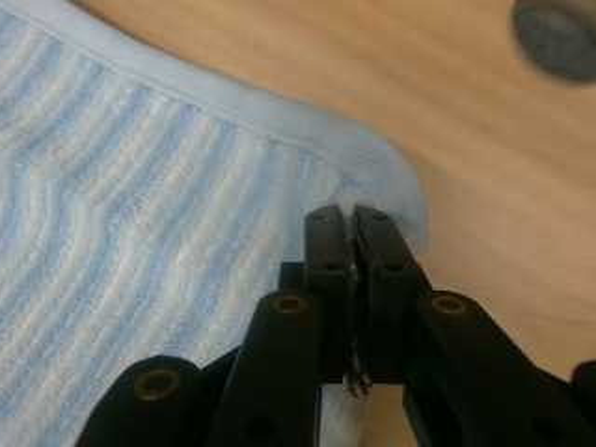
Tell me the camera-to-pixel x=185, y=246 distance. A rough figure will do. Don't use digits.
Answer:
thirteen centimetres
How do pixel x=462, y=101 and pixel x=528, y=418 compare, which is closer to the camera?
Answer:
pixel x=528, y=418
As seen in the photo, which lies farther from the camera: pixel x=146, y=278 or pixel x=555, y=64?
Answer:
pixel x=555, y=64
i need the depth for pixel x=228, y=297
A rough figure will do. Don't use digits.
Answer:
thirteen centimetres
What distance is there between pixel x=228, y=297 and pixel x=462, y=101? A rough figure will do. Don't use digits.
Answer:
eleven centimetres
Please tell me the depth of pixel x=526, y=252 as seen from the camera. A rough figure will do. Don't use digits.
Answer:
fourteen centimetres
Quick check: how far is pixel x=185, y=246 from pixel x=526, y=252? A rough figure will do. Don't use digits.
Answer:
twelve centimetres
